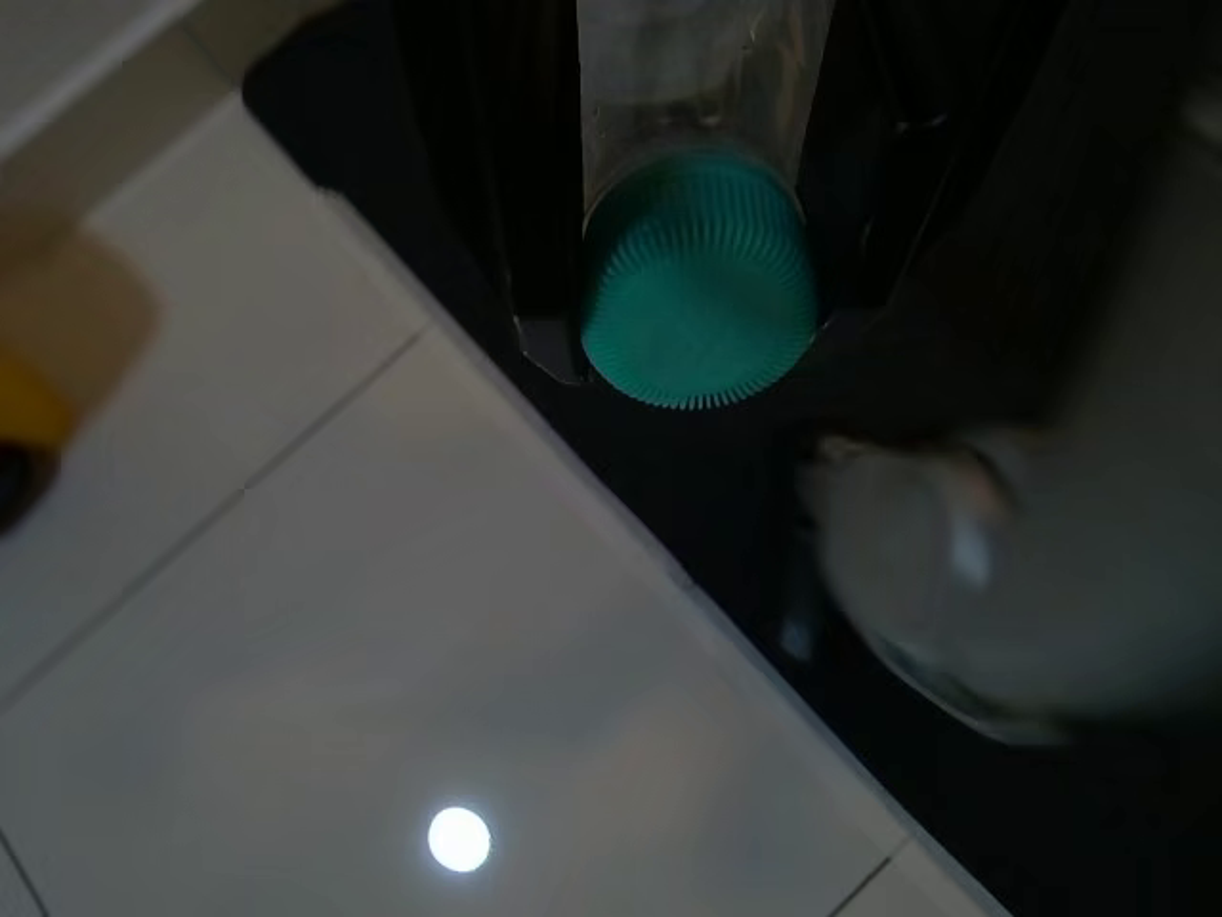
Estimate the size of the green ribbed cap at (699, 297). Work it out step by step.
True span ≈ 2.9 cm
Edges: (699, 153), (699, 405)
Apparent span = 405 − 153 = 252 px
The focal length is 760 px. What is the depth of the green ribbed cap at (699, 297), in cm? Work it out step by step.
Distance = focal length × true span ÷ apparent span = 760 × 2.9 ÷ 252 = 8.7 cm
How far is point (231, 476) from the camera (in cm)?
63.6
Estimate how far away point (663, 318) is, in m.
0.084
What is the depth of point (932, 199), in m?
0.076
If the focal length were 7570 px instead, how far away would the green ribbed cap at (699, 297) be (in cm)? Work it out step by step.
Distance = focal length × true span ÷ apparent span = 7570 × 2.9 ÷ 252 = 87.1 cm
